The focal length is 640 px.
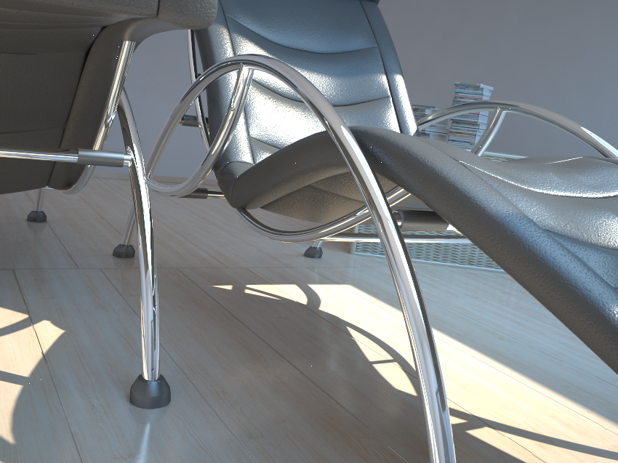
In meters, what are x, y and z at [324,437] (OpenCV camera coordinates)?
(0.03, 0.37, 1.15)

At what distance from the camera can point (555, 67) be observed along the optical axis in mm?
3361

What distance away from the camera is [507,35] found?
144 inches

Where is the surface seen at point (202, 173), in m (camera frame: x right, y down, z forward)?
(-0.26, -0.14, 1.59)

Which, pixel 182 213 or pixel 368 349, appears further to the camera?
pixel 182 213

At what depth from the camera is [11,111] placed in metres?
1.36

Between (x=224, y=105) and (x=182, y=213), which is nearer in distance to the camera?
(x=224, y=105)

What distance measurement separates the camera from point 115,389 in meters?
1.24

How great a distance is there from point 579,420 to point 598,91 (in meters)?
2.26

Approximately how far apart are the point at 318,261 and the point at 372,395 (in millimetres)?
1250

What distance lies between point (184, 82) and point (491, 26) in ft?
6.69

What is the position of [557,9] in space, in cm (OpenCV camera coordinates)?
(131, -117, 336)

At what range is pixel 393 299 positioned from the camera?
7.01 feet

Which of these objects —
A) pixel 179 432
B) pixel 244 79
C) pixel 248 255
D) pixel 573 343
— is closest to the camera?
pixel 179 432

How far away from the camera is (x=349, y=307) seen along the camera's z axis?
1982mm

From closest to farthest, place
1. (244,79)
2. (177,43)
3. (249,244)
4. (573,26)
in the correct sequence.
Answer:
(244,79), (249,244), (573,26), (177,43)

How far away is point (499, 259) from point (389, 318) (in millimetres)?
1120

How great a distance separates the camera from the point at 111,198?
11.5 feet

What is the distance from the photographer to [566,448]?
121 cm

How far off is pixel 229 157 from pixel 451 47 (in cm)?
288

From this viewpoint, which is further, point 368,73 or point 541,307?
point 541,307

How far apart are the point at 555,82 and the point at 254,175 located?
2497 millimetres

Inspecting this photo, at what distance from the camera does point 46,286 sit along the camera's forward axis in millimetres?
1822
